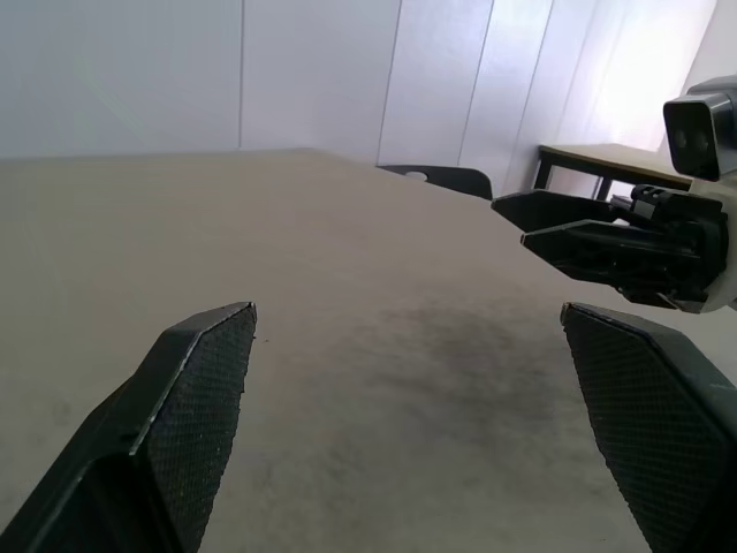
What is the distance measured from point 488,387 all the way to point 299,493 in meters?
0.129

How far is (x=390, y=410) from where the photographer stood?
23.1cm

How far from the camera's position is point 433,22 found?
2.962 ft

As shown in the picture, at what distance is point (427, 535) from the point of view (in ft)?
0.556

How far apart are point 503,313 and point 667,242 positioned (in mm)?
151

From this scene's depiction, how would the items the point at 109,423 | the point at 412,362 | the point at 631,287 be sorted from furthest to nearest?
the point at 412,362, the point at 631,287, the point at 109,423

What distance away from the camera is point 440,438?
21.9 centimetres

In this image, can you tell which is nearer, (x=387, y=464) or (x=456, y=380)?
(x=387, y=464)

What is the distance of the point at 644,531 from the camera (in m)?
0.074

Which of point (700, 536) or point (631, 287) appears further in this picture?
point (631, 287)

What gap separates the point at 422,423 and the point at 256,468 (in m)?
0.084

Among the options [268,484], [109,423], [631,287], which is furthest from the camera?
[631,287]

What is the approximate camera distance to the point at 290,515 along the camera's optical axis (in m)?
0.169

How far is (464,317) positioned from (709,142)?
0.594 ft

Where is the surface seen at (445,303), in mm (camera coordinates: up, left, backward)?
(-19, -59, -354)

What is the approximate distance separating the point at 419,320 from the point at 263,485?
0.172 meters

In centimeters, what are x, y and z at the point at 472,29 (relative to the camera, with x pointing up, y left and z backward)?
(53.7, -22.1, -96.4)

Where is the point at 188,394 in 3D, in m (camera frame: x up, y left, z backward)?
(-0.018, 0.028, -0.070)

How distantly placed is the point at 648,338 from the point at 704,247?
173 mm

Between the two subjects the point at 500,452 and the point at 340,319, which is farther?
the point at 340,319

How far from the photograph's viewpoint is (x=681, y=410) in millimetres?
66

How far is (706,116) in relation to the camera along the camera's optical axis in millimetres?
203

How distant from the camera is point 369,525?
0.170 metres
